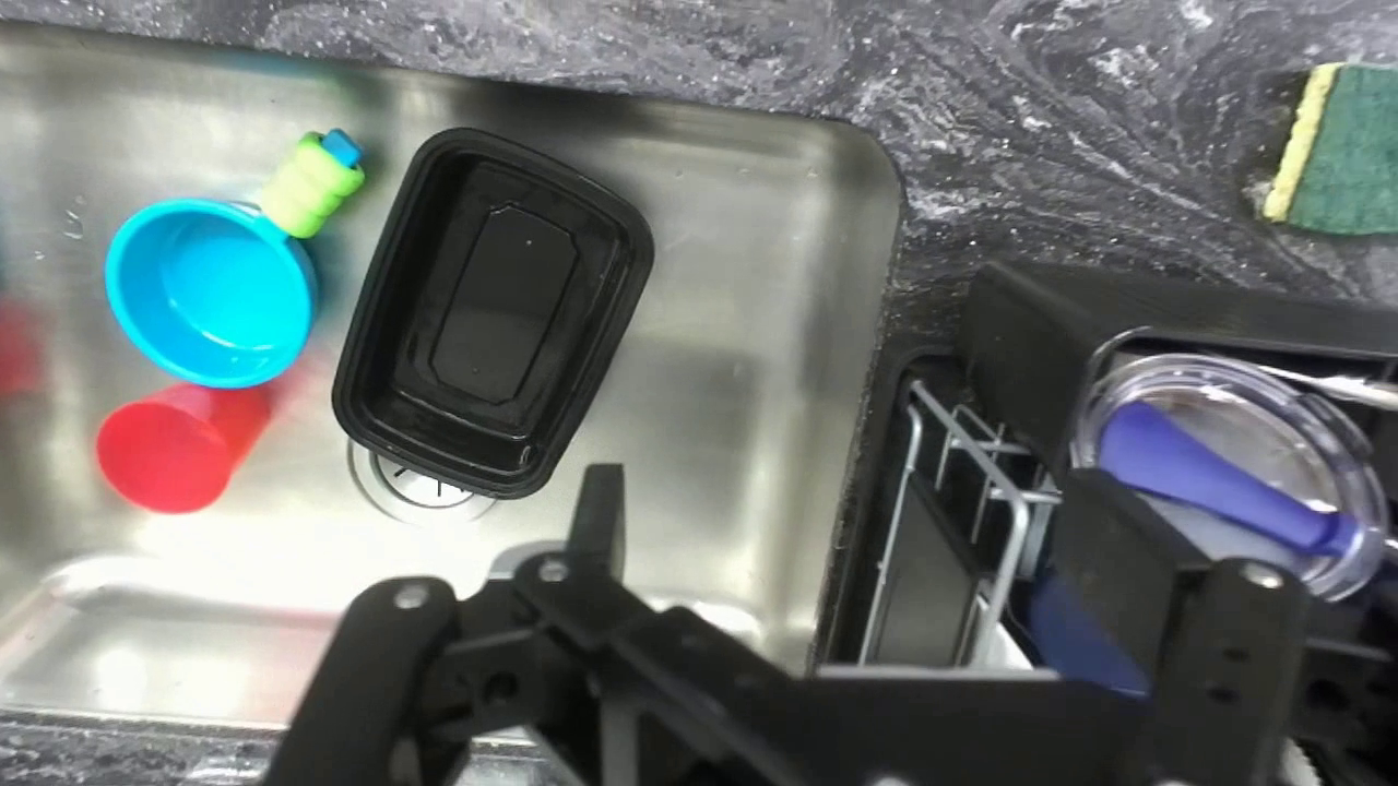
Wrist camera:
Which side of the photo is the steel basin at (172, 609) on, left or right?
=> Left
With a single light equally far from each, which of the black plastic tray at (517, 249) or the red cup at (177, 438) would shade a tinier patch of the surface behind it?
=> The red cup
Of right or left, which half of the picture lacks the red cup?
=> Right
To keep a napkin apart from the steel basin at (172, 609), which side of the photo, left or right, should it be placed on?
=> Right
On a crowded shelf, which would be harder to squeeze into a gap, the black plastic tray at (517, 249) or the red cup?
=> The black plastic tray
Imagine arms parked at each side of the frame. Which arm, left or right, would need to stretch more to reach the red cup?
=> Right
